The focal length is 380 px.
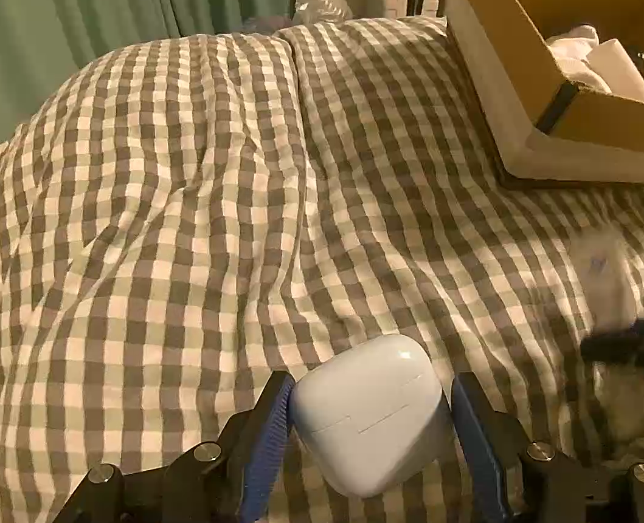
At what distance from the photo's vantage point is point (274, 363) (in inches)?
6.62

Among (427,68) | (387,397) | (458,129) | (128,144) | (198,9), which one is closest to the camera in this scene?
(387,397)

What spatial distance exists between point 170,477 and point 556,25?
1.411 feet

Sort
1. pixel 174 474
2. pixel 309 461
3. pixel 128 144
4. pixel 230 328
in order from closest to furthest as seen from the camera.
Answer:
pixel 174 474, pixel 309 461, pixel 230 328, pixel 128 144

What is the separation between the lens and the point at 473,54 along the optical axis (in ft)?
0.77

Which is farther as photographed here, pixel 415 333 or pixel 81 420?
pixel 415 333

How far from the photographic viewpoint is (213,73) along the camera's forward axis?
0.806 ft

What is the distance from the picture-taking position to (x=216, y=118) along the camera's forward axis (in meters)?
0.22

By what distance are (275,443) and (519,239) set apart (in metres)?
0.18

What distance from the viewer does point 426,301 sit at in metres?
0.18

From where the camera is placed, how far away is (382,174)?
234 millimetres

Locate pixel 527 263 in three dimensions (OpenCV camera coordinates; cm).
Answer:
(11.9, 0.0, 19.4)

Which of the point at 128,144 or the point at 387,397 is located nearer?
the point at 387,397

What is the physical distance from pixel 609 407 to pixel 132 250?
0.26 m

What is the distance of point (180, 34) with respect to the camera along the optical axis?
5.672ft

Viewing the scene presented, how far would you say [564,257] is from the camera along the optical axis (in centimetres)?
19.7

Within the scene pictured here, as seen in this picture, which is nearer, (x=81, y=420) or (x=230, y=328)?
(x=81, y=420)

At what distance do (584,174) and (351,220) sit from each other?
0.534 feet

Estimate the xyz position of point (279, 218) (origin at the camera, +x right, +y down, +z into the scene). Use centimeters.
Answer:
(-2.4, -2.4, 20.4)

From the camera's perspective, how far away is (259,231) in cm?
19.9

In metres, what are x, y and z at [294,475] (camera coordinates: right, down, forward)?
(-0.015, 0.093, 0.145)

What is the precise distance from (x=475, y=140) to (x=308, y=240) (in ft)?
0.47

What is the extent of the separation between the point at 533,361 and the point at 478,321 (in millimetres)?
37
